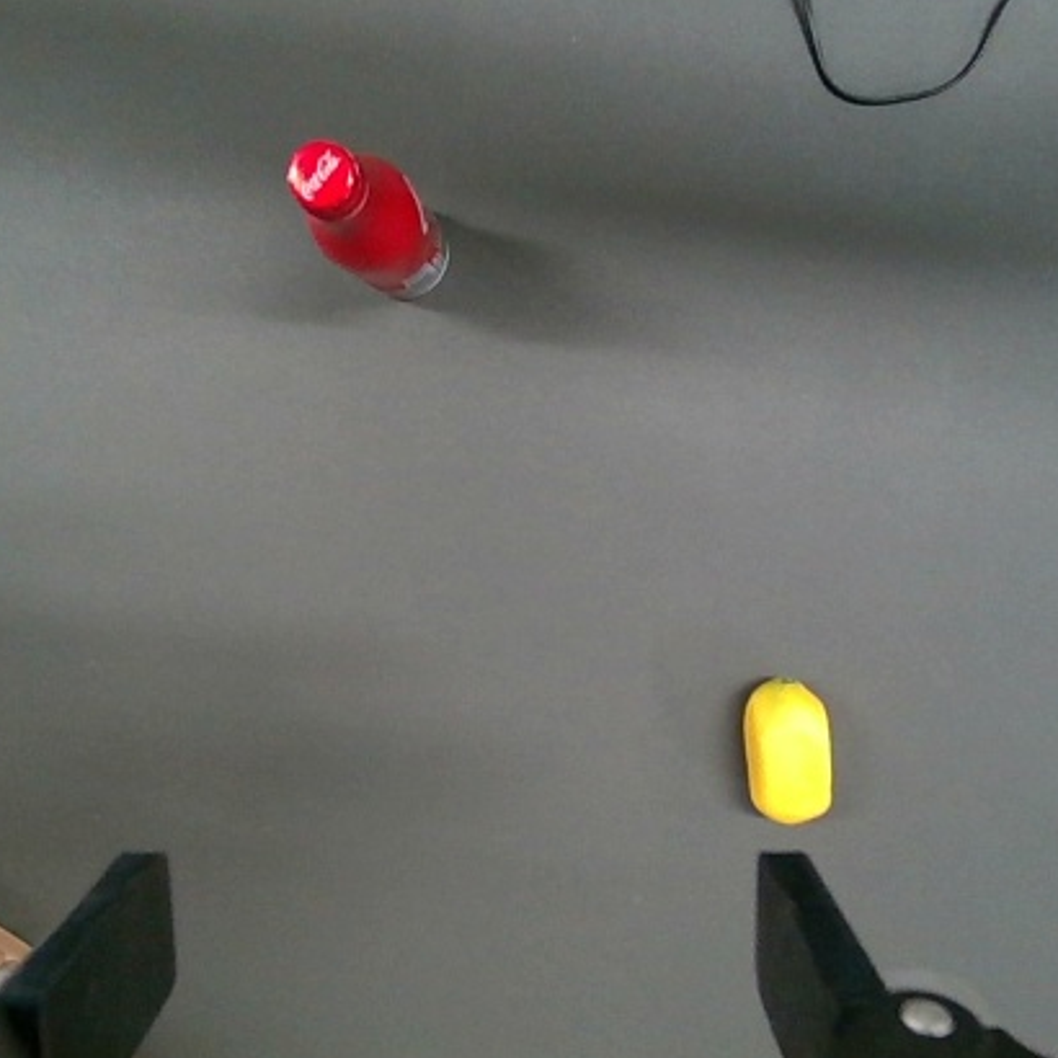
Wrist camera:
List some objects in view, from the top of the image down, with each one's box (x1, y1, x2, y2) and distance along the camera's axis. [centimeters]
1. red bottle: [286, 139, 449, 299], 40.6 cm
2. yellow plastic object: [743, 679, 833, 826], 55.0 cm

